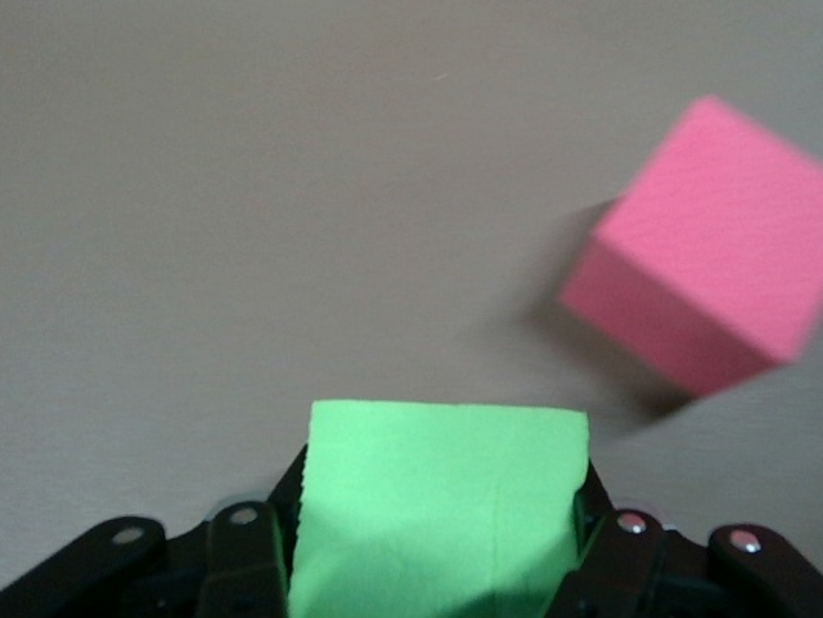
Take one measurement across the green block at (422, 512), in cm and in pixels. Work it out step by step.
Physical span ≈ 5.3 cm
Endpoints: (302, 508), (570, 517)
Span in the image = √((570 - 302)² + (517 - 508)²) = 268 px
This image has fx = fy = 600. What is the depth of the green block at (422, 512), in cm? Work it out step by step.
Depth = focal length × physical span / span in the image = 600 × 5.3 / 268 = 11.9 cm
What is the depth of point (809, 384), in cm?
20.9
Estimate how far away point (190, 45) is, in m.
0.245
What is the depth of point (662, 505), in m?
0.192
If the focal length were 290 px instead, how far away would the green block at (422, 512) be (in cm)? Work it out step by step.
Depth = focal length × physical span / span in the image = 290 × 5.3 / 268 = 5.7 cm
